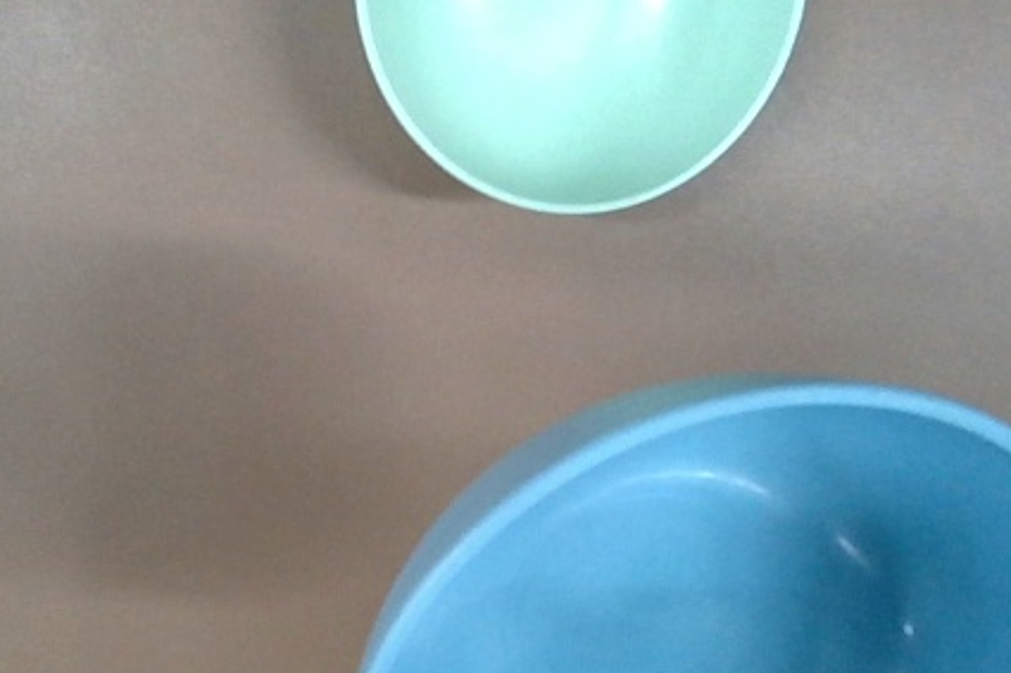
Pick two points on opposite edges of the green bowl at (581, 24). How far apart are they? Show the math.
Real size ≈ 13.0 cm
Edge pixels: (362, 36), (795, 36)
Apparent size = 795 - 362 = 433 px
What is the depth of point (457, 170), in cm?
28.1
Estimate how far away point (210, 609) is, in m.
0.383
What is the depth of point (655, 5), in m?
0.309
